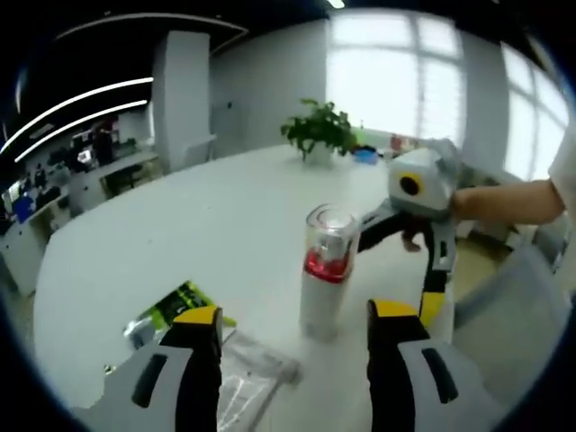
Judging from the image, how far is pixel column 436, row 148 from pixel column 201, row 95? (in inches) 124.9 inches
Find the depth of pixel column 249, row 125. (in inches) 113.0 inches
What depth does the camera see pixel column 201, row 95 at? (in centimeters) 227.7 centimeters
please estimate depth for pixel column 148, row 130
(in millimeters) 3385 millimeters
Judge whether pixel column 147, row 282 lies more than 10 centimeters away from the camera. yep
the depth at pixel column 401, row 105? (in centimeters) 169.4 centimeters
